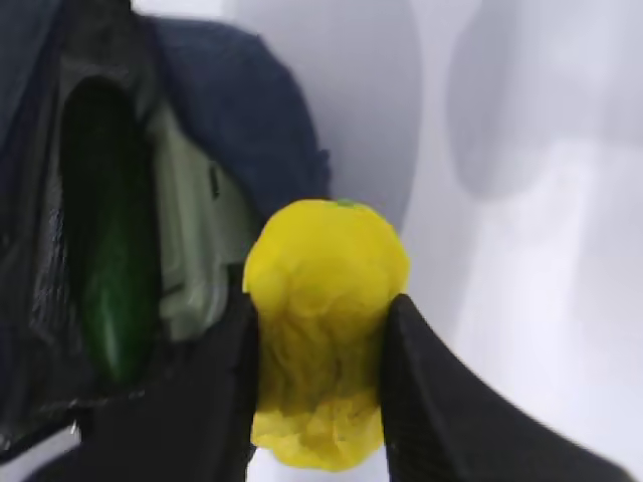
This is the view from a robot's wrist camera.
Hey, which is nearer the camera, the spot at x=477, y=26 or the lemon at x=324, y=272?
the lemon at x=324, y=272
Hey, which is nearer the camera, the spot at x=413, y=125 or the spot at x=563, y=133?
the spot at x=563, y=133
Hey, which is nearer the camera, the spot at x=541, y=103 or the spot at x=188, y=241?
the spot at x=541, y=103
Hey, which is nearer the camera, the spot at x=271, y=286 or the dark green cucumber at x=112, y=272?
the spot at x=271, y=286
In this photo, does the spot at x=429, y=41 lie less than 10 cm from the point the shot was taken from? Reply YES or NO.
NO
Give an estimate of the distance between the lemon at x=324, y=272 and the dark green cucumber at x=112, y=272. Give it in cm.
17.7 cm
